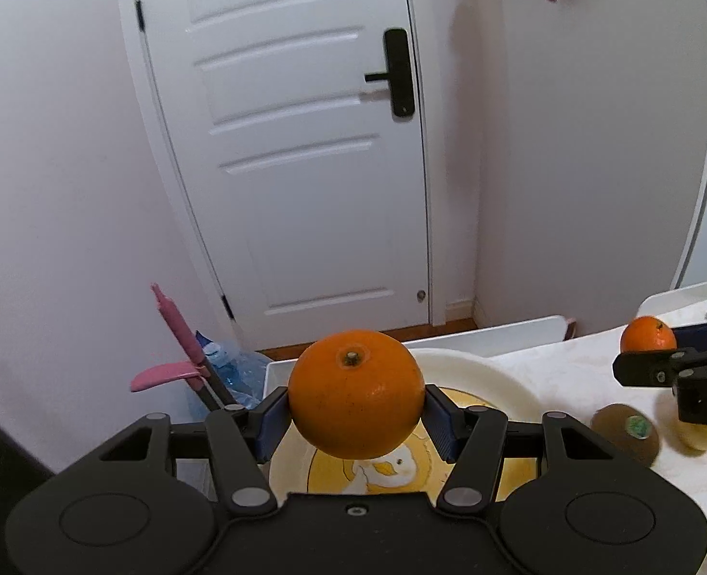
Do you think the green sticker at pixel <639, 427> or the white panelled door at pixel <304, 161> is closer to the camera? Of the green sticker at pixel <639, 427> and the white panelled door at pixel <304, 161>, nearest the camera position is the green sticker.
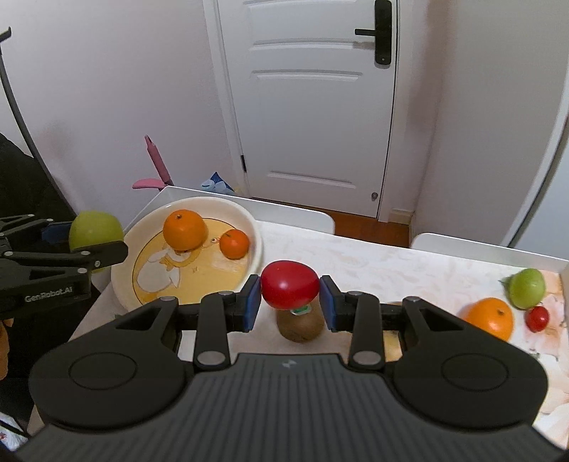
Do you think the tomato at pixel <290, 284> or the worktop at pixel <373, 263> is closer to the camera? Of the tomato at pixel <290, 284> and the worktop at pixel <373, 263>, nearest the camera position is the tomato.
